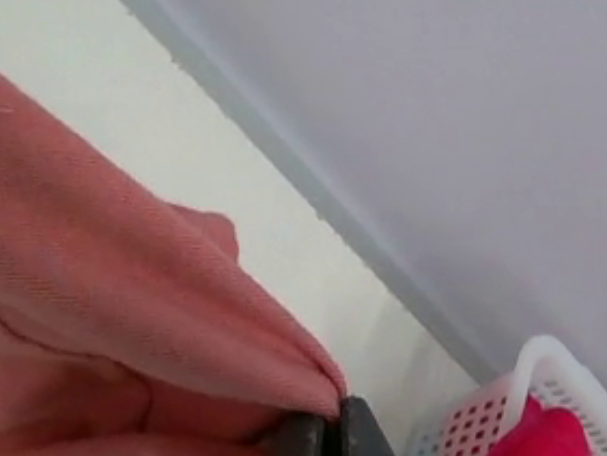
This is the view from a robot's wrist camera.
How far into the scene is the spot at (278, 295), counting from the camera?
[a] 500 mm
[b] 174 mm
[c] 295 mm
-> a
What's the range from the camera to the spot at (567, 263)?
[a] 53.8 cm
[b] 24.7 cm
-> a
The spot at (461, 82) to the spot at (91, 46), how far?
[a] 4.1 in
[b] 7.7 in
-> b
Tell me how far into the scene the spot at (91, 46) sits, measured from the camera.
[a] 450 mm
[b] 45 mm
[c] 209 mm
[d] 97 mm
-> a
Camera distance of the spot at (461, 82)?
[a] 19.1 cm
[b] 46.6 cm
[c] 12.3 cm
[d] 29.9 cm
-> b
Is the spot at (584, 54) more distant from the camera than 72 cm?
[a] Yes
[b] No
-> b
